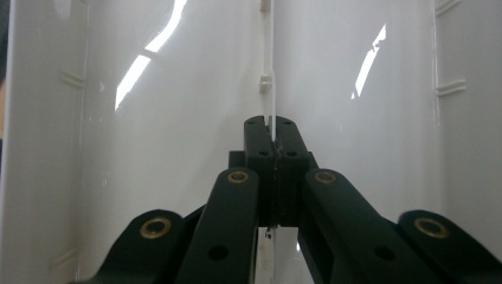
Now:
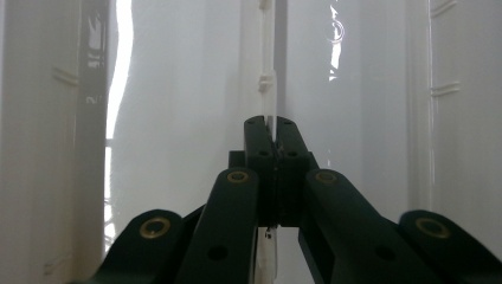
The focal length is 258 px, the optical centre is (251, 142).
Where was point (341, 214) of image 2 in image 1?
on the gripper
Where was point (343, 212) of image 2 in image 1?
on the gripper
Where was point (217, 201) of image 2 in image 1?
on the gripper
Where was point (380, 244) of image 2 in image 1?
on the gripper
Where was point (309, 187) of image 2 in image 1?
on the gripper
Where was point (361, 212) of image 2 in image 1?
on the gripper
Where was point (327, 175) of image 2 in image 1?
on the gripper
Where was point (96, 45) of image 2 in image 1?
out of view
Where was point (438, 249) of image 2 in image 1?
on the gripper
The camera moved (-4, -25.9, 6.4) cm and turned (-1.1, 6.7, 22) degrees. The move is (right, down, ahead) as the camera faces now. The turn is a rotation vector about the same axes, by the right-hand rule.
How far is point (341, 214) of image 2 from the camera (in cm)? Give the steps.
Same point in image 1: it moves with the camera, so can't triangulate
Depth ≈ 6.3 cm
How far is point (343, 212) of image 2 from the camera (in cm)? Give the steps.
Same point in image 1: it moves with the camera, so can't triangulate
Depth ≈ 6.4 cm
